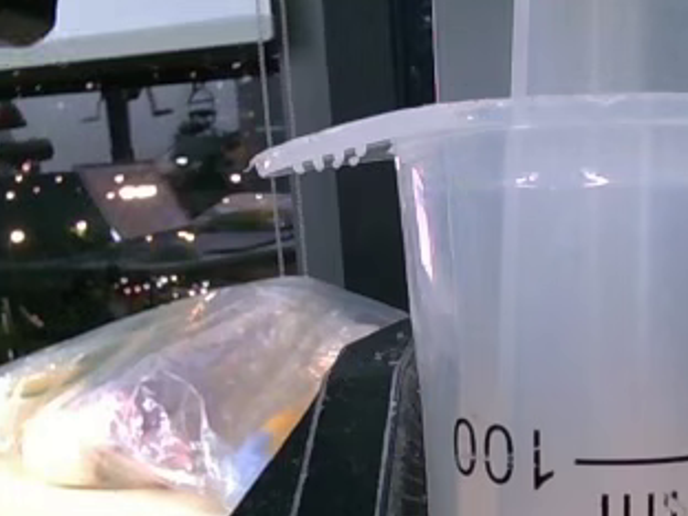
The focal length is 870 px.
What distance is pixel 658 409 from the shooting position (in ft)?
0.215

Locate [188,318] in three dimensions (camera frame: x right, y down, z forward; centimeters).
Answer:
(-9.3, 3.8, 54.6)

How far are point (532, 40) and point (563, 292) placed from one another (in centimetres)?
2.1

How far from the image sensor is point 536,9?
0.071m

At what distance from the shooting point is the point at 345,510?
65mm

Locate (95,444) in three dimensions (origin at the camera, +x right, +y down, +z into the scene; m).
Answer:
(-0.141, 0.108, 0.518)

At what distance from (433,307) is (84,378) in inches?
20.10

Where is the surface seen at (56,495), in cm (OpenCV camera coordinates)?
(-17.8, 14.9, 56.2)

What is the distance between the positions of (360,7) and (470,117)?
778 mm

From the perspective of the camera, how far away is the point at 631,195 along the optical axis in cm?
6.5

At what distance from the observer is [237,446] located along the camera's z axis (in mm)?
467

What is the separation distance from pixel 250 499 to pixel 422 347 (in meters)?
0.020

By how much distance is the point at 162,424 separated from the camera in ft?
1.609

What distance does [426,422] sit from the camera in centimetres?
7.7

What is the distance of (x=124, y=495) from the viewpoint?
548 mm

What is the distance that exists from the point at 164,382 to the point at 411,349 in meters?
0.429

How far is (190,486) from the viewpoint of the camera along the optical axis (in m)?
0.483
